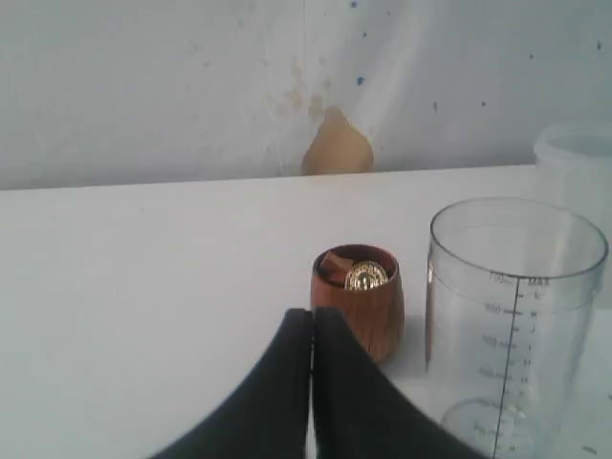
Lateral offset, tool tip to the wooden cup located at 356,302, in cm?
3.5 centimetres to the right

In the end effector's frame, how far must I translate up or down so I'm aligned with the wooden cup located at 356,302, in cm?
11.1 centimetres down

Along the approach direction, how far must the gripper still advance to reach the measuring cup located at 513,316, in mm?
approx. 100 millimetres

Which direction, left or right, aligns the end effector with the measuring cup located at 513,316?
right

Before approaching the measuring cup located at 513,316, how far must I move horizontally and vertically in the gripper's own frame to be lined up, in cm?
10.1 centimetres to the right; 6.1 centimetres down

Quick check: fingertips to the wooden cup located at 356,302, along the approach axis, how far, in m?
approx. 0.194 metres

